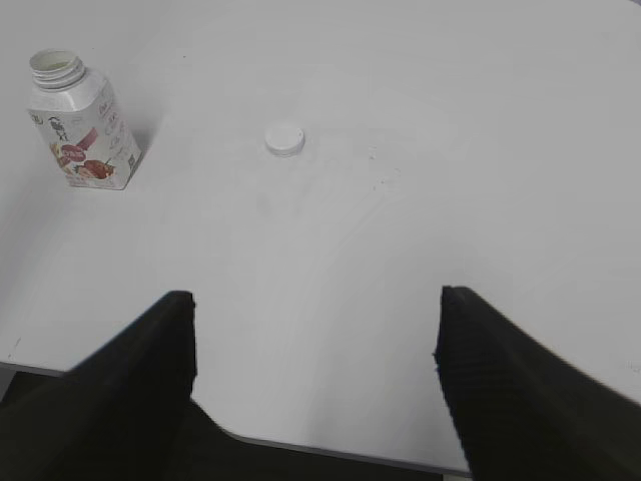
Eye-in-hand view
| estimated 3D distance, the cap at 284,139 to the point at 313,210 | 0.094 m |
| the cap at 284,139 camera range | 0.489 m |
| camera range gap the point at 360,56 over the bottle at 80,124 | 0.169 m |
| true distance the bottle at 80,124 to the point at 225,342 | 0.213 m |
| the point at 225,342 depth (from camera) | 0.366 m |
| viewer distance to the point at 527,234 | 0.413 m |
